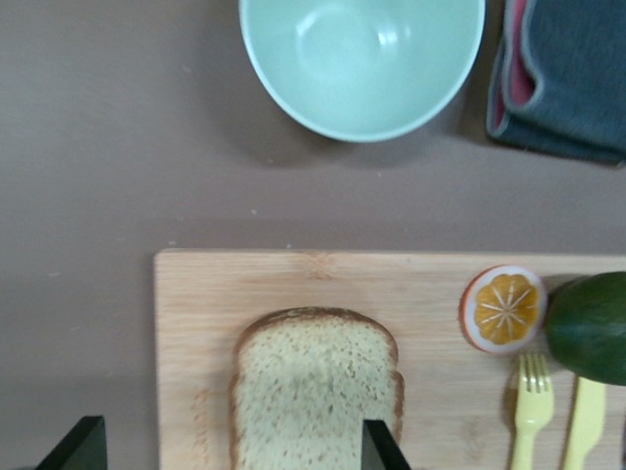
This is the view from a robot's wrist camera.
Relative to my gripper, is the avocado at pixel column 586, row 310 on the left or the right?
Right.

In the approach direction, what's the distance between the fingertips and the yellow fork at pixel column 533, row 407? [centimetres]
Around 11.8 centimetres.

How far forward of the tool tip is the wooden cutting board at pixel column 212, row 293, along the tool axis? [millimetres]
Around 108 millimetres.

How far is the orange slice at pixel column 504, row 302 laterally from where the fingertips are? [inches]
Right: 6.5 inches.

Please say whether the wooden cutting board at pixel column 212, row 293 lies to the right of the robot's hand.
No.

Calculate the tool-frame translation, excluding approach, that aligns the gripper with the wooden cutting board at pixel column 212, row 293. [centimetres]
Left: 2.1 centimetres / up: 3.3 centimetres.

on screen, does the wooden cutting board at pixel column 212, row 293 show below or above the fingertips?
Above.

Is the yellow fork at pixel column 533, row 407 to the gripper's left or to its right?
Right.

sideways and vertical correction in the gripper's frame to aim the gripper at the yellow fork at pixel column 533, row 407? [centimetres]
Right: 18.9 centimetres / down: 4.5 centimetres.

